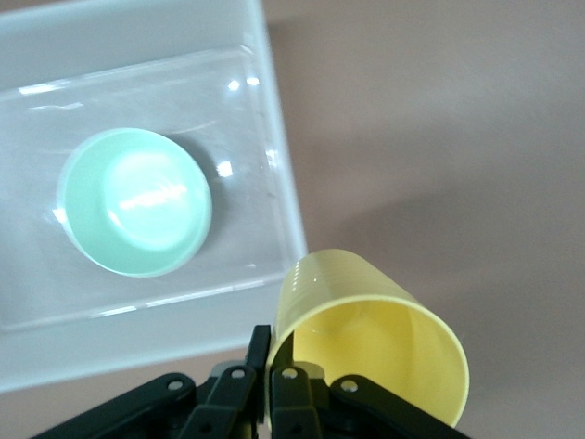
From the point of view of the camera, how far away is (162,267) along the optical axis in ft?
1.047

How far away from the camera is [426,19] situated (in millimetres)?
320

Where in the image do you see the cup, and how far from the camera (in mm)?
(371, 333), 213 mm

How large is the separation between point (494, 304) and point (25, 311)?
46.7 cm

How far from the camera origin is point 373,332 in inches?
8.34

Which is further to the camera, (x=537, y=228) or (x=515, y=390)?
(x=515, y=390)

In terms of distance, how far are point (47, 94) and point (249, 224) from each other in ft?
0.697

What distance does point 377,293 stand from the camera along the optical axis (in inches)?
5.23

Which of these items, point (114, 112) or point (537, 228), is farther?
point (537, 228)

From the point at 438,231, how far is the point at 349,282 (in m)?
0.234

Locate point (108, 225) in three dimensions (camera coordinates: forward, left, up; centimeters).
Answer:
(33.6, 17.2, -0.6)

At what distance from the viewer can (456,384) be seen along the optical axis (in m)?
0.142

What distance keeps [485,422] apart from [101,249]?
43.1 cm

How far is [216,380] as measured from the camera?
0.121 metres

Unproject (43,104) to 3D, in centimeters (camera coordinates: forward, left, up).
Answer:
(32.0, 22.2, 10.2)

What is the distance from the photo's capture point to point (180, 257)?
321 mm

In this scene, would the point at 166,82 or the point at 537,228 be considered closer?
the point at 166,82

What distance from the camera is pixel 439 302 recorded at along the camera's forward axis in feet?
1.180
